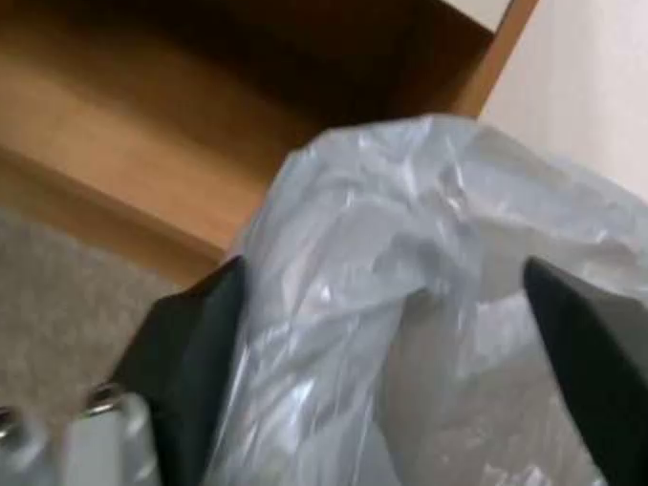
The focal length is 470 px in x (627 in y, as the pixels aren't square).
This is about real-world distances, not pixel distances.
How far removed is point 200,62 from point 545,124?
45.4 centimetres

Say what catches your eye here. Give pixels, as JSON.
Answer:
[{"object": "garbage bag", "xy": [419, 247]}]

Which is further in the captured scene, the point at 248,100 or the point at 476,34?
the point at 248,100

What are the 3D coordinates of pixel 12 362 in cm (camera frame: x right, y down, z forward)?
(-23.4, 6.8, 35.3)

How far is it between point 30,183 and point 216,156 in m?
0.156

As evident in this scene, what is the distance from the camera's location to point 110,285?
16.20 inches

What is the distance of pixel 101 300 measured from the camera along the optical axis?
40.2 cm

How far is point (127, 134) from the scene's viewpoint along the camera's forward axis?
430mm

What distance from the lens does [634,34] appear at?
0.556 m

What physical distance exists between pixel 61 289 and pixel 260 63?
0.286 meters

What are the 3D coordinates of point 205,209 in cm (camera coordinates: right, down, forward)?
(-10.3, -2.2, 41.6)

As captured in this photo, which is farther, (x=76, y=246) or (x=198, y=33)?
(x=198, y=33)

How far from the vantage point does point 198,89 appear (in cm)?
49.3

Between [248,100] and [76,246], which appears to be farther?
[248,100]

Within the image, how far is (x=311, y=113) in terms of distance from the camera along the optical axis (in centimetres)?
54.0

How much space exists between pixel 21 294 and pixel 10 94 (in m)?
0.130

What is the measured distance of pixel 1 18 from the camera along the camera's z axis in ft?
1.445

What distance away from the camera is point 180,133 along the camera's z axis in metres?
0.453
